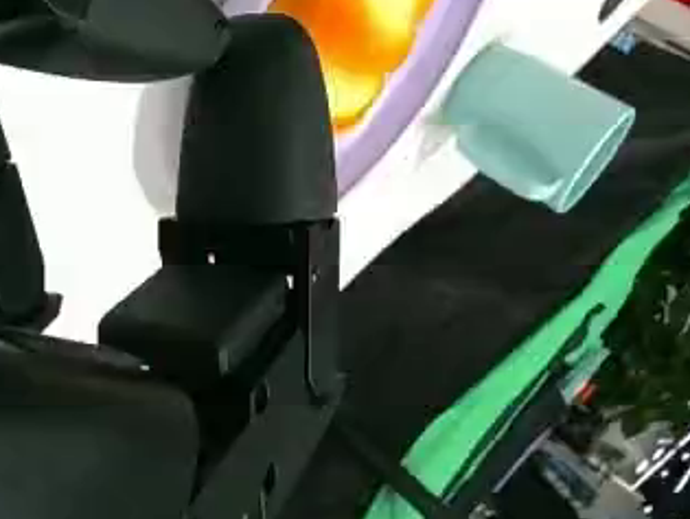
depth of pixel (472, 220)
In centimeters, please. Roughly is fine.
106 cm.

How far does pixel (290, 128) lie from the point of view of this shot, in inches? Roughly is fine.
Pixel (290, 128) sits about 5 in away.

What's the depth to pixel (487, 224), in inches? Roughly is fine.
Close to 42 in.

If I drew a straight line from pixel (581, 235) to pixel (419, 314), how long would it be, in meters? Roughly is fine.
Close to 0.21 m.

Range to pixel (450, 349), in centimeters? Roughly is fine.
Close to 99 cm.

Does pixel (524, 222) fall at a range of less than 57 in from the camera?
Yes.

